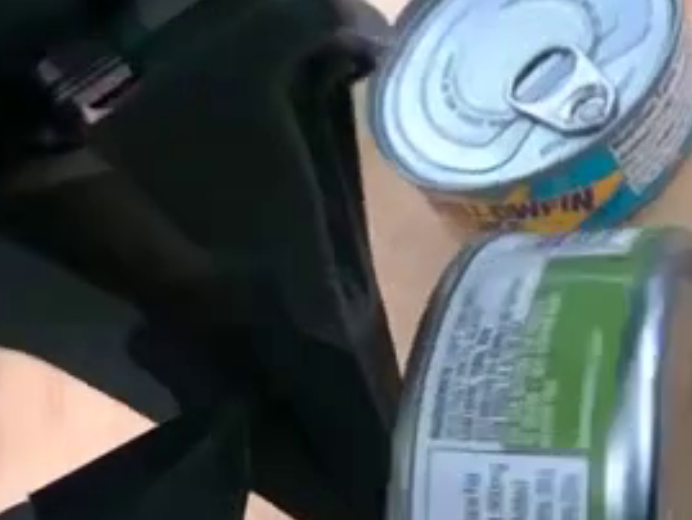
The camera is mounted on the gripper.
Estimate the camera's range to the green-labelled tin at <559, 472>. (Unit: mm) Answer in a sentence. Its depth is about 96 millimetres.
i need the depth for the surface at <574, 428>
(Unit: mm) Tell me briefly. Close to 97 millimetres.
From this vantage point, how far off is the surface at <508, 361>? (Unit: mm) Tell me briefly. About 105 millimetres from the camera.
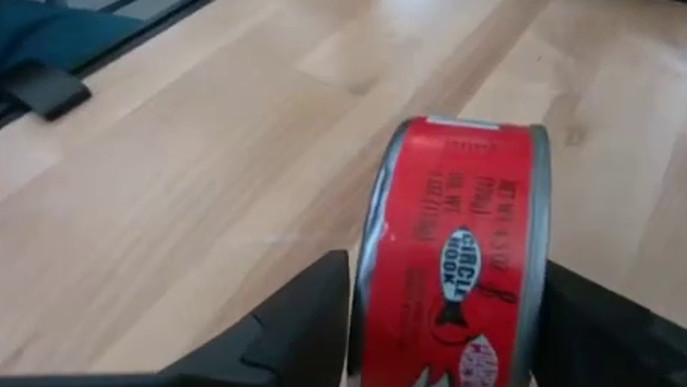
Estimate the camera's range to the red side wall at <423, 295>. (Unit: mm) Answer in a sentence. Its depth is about 88 millimetres.
i need the depth for the surface at <84, 161>
(Unit: mm) Tell me briefly. Close to 230 millimetres.
From this vantage point, how far off is the surface at <584, 374>? (Unit: mm) Tell me briefly. About 71 millimetres from the camera.
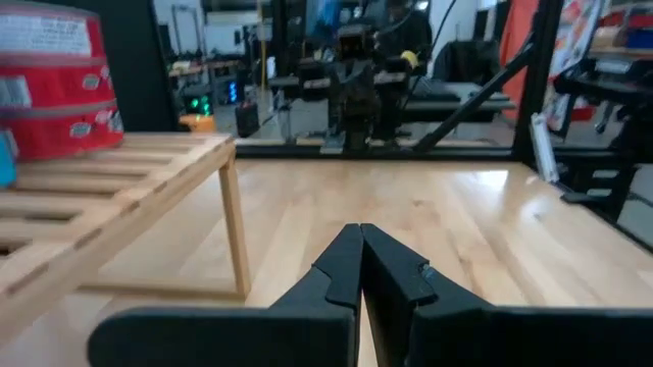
Estimate the camera's range to the surface at <83, 273>. (Unit: mm) Answer in a sentence. Its depth is about 134 millimetres.
i need the depth for the surface at <456, 165>
(Unit: mm) Tell me briefly. Close to 711 millimetres.
From this vantage point, how far off is the worktop at <460, 234>? (Unit: mm) Tell me briefly. About 448 millimetres from the camera.
